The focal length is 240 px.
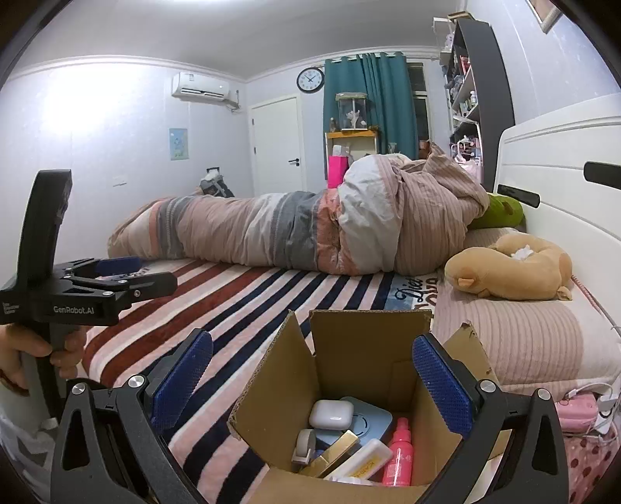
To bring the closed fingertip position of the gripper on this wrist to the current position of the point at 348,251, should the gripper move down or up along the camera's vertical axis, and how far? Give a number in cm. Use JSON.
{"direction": "up", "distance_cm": 7.6}

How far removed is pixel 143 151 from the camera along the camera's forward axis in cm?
190.4

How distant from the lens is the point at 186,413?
0.938 feet

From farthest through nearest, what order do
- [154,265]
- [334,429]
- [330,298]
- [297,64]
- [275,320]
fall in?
[297,64] → [154,265] → [330,298] → [275,320] → [334,429]

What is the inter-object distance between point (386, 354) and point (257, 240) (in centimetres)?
59.9

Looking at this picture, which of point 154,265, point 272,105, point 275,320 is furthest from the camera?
point 272,105

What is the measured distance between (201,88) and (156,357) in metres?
3.242

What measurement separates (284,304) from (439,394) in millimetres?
541

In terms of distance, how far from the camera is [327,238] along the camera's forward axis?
70.9 cm

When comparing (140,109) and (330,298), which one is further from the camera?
(140,109)

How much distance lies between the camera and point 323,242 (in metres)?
0.712

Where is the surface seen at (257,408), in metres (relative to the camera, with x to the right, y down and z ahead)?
(-0.041, 0.112, 0.158)

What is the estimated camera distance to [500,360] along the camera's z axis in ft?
0.780

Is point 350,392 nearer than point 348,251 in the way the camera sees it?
Yes

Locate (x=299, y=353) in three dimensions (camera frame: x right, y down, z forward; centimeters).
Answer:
(-1.1, 9.7, 24.8)

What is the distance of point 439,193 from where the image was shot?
56.0cm

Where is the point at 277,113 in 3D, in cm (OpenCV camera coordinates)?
(-48.2, -224.8, 302.5)

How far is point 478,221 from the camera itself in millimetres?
641

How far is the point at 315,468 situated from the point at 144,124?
3010mm

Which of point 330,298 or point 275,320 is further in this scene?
point 330,298

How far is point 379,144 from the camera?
2547 mm

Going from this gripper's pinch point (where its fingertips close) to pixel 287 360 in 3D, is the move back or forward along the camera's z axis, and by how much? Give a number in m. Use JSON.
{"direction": "forward", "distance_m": 0.094}

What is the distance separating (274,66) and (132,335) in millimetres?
3770

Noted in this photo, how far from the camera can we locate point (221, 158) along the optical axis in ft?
9.716

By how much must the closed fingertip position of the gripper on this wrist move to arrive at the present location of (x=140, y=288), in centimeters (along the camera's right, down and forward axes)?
(-12.0, -2.0, 0.7)

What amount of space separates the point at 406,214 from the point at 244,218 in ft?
1.691

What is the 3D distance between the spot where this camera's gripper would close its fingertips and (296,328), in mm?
126
